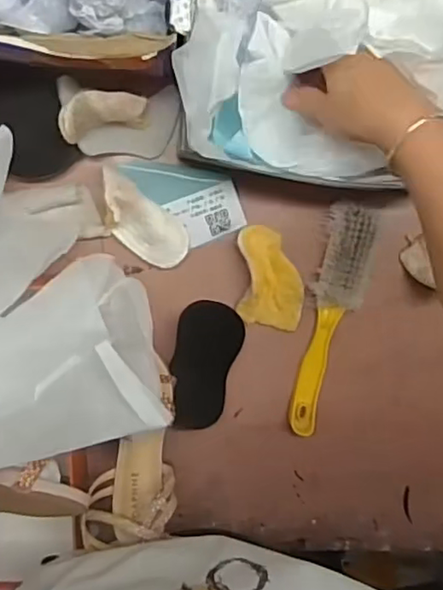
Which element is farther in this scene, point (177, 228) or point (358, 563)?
point (358, 563)

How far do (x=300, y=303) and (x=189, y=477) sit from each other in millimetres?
215

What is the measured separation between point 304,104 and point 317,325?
0.719ft

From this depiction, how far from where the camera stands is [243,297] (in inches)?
23.68

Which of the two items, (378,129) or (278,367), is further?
(278,367)

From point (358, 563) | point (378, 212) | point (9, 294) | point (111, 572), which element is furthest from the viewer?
point (358, 563)

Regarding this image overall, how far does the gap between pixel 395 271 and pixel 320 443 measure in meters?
0.20

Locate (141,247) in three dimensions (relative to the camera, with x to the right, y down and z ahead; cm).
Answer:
(-7.9, -4.6, 58.6)

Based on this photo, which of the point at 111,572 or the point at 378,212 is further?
the point at 378,212

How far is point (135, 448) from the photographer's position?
0.55 metres

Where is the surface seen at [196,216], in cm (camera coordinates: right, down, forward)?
(-2.5, -7.7, 58.7)

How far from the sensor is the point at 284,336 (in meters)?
0.62

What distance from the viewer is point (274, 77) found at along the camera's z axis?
0.50 meters

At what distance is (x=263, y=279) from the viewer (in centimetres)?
59.6

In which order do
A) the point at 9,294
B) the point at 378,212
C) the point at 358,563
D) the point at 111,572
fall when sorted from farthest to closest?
the point at 358,563, the point at 378,212, the point at 9,294, the point at 111,572

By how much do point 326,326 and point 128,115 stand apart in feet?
0.92

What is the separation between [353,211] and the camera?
0.58 meters

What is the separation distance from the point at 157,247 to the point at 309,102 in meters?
0.19

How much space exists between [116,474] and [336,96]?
379 mm

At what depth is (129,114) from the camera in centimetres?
52.9

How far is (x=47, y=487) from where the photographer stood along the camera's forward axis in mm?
493

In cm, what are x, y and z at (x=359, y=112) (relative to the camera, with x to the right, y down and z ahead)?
(10.3, -13.7, 46.4)

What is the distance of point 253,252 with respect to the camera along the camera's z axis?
599mm
